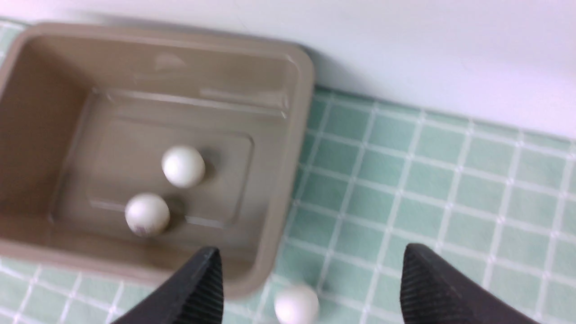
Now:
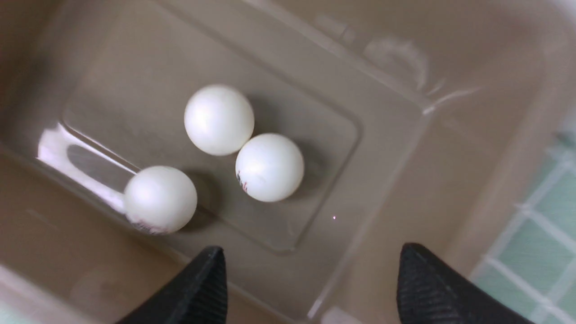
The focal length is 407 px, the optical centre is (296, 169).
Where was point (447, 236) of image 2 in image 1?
[283, 167]
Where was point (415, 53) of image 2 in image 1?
[262, 87]
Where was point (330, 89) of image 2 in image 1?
[228, 124]
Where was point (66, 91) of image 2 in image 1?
[85, 180]
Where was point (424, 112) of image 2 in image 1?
[285, 117]
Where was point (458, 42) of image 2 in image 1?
[272, 73]
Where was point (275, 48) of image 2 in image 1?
[191, 114]
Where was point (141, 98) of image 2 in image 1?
[126, 168]
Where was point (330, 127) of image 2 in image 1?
[235, 144]
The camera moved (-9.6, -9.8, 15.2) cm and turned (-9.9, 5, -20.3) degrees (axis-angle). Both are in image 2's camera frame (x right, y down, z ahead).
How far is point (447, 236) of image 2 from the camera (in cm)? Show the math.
Match in image 1: (283, 167)
Lens distortion: small
Without the rotation = (283, 167) rotated by (9.9, -5, 20.3) degrees = (261, 86)
Parallax in x = 261 - 447 = -186 px
Pixels from centre = 261 - 296 = -35 px
Depth = (focal length × move right - pixels from centre × move ahead) / parallax = (407 × (-9.6) - (-35) × 15.2) / (-186) = (-3907.2 - (-532)) / (-186) = -3375.2 / (-186) = 18.1 cm
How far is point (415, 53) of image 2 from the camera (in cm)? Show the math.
Match in image 1: (262, 87)
Lens distortion: small
Without the rotation = (262, 87) rotated by (9.9, -5, 20.3) degrees = (269, -3)
Parallax in x = 269 - 415 = -146 px
Pixels from centre = 269 - 296 = -27 px
Depth = (focal length × move right - pixels from centre × move ahead) / parallax = (407 × (-9.6) - (-27) × 15.2) / (-146) = (-3907.2 - (-410.4)) / (-146) = -3496.8 / (-146) = 24.0 cm
